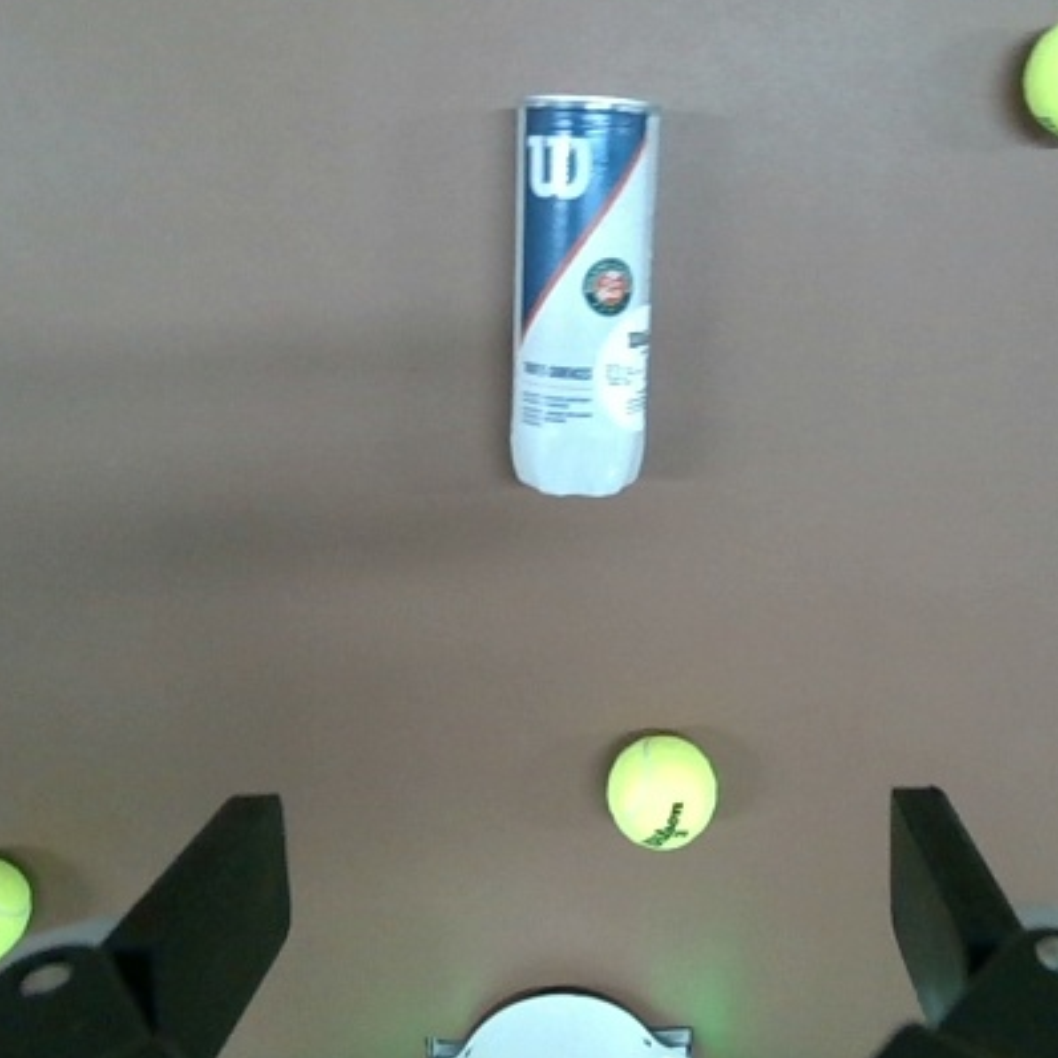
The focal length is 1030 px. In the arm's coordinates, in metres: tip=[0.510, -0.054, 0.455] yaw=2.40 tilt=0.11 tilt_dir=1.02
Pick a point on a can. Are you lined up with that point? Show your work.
Can: pixel (583, 147)
Spot straight below the gripper: (613, 380)
Offset right in the image ≈ -0.012 m
Offset up in the image ≈ 0.120 m
Image right, in the arm's axes = (cos(yaw), sin(yaw)) = (cos(2.40), sin(2.40)) = (-0.737, 0.675)
Image up, in the arm's axes = (-sin(yaw), cos(yaw)) = (-0.675, -0.737)
Move = offset right × image right + offset up × image up = -0.012 × (-0.737, 0.675) + 0.120 × (-0.675, -0.737) = (-0.072, -0.097) m
Goal = tip + move = (0.510, -0.054) + (-0.072, -0.097) = (0.438, -0.151) m
Distance to move = √((-0.072)² + (-0.097)²) = 0.121 m
Lined up (within 0.02 m)? 0.121 ≥ 0.02, so no
